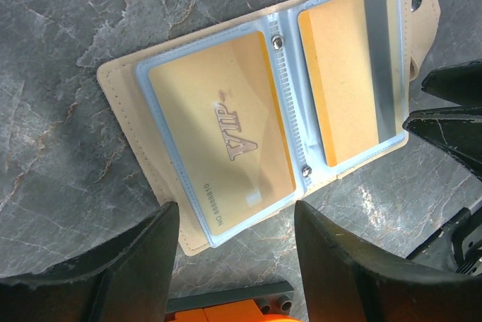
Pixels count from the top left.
Report fingertip-to-gold card at column 215, row 90 range. (in centimetres) Use a full sentence. Answer: The distance separating the gold card at column 215, row 90 from the fingertips is 5.7 cm.
I want to know the distance between the gripper fingertips and the beige card holder at column 235, row 146. (in centimetres) Use a full sentence. Answer: Distance from the claw tips to the beige card holder at column 235, row 146 is estimated at 3.1 cm.
